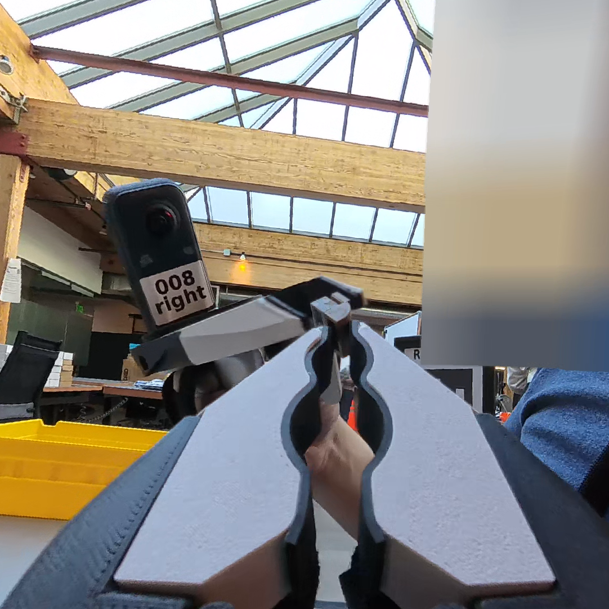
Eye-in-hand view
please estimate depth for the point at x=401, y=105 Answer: 489.3 centimeters
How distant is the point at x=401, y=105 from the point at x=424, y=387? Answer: 527.9 centimeters
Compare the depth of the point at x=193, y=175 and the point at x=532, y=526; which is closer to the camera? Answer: the point at x=532, y=526
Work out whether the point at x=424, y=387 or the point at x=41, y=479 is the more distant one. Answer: the point at x=41, y=479
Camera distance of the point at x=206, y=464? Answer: 8.2 centimeters
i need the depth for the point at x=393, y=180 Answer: 485.0 centimeters
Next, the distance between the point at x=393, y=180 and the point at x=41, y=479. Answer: 467.5 centimeters
